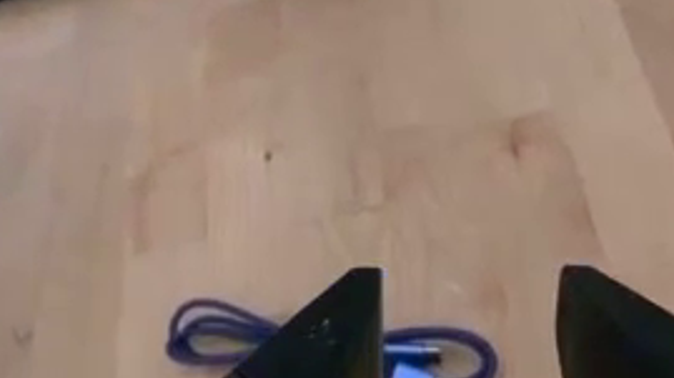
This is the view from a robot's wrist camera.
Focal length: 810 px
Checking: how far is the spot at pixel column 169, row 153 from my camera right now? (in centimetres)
46.3 cm

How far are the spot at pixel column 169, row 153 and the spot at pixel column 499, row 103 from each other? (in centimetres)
18.5 cm

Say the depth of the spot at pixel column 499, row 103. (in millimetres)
418 mm

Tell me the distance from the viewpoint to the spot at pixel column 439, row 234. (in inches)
15.3 in

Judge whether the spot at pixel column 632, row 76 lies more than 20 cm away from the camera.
yes

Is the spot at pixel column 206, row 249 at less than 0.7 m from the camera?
yes

